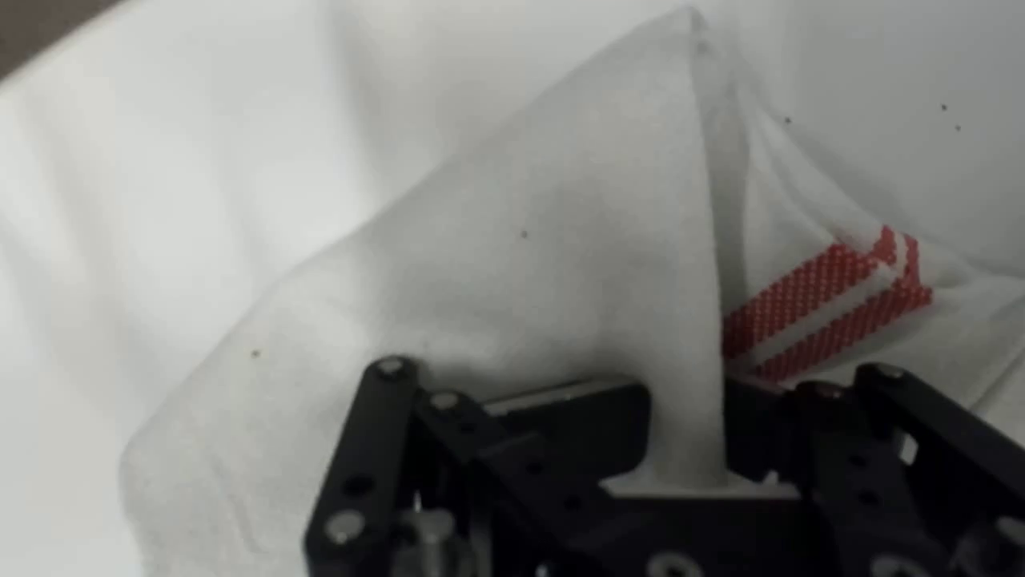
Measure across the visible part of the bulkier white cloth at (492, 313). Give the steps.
True size ~ 19.0 cm
Endpoints: (146, 425), (850, 199)
Size in pixels = sqrt((850 - 146)**2 + (425 - 199)**2) = 739 px
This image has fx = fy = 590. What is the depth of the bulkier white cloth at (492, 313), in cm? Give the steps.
Depth = focal length * true size / size in pixels = 590 * 19.0 / 739 = 15.2 cm
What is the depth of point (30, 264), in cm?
15.0
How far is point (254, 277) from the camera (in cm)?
14.9
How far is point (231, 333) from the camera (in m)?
0.152
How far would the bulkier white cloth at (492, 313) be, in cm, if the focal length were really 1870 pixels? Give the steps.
Depth = focal length * true size / size in pixels = 1870 * 19.0 / 739 = 48.1 cm
